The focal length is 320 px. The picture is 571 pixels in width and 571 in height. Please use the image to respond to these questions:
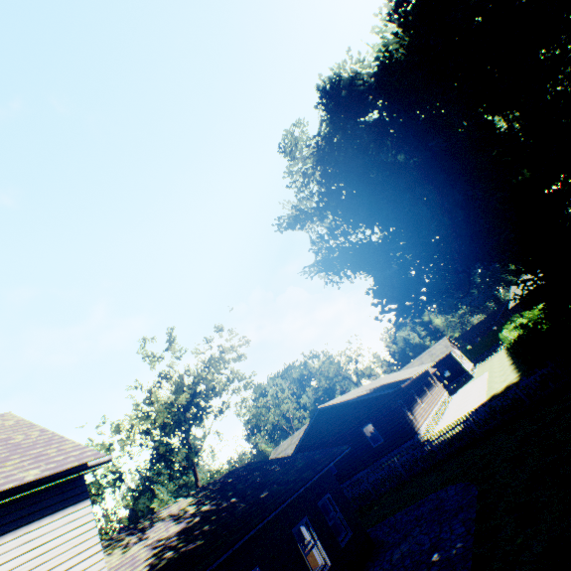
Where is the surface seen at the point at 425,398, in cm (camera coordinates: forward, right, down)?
(3296, 1403, 1131)

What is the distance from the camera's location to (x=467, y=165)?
2292 centimetres

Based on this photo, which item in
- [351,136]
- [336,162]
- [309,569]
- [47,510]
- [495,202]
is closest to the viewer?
[47,510]

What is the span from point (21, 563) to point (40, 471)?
172 centimetres

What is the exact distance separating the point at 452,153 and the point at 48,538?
29.9 m

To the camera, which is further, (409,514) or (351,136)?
(351,136)

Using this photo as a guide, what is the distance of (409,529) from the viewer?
12960 millimetres

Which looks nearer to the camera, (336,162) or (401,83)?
(401,83)

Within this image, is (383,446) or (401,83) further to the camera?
(383,446)

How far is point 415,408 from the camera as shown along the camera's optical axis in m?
28.9

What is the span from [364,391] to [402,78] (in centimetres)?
2402

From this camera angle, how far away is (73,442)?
30.7 ft

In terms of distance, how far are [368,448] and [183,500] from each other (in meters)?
16.5

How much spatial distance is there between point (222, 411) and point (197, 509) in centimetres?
1332

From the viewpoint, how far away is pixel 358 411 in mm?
26441

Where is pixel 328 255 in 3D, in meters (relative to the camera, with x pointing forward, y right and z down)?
(32.44, 4.30, -3.11)

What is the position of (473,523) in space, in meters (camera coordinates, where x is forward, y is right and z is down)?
(10.24, 5.74, 7.29)

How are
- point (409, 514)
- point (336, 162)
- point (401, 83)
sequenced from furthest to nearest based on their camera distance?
point (336, 162), point (401, 83), point (409, 514)

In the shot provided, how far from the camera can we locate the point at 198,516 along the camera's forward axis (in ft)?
36.9

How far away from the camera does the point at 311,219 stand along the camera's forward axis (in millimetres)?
30720

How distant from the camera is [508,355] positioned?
44122mm

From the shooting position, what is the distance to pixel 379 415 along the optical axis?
83.8 ft

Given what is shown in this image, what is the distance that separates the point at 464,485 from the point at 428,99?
22.6 m
